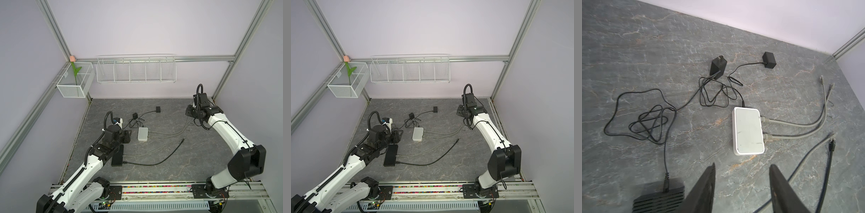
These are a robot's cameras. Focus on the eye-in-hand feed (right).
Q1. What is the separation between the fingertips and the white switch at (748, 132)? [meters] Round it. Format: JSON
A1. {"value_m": 0.19}

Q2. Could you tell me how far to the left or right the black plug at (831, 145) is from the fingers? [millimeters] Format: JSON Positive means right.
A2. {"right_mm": 294}

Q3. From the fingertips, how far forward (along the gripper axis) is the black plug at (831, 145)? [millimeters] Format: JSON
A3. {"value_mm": 218}

